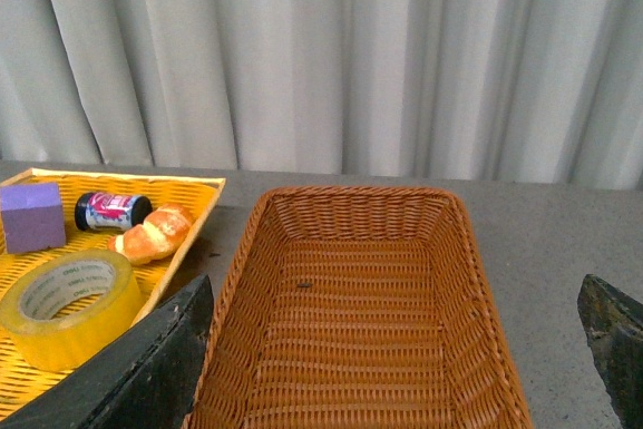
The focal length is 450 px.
### Is the fingertip distance to the yellow basket seen at (19, 383) shorter than 9.4 inches? True or false?
false

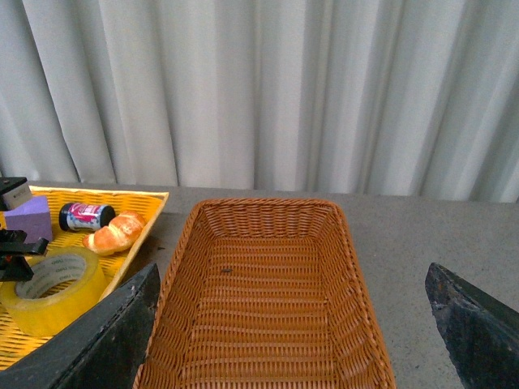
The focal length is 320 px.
### Is the fingertip distance to the yellow basket seen at (17, 344) shorter than 8.8 inches? True or false?
false

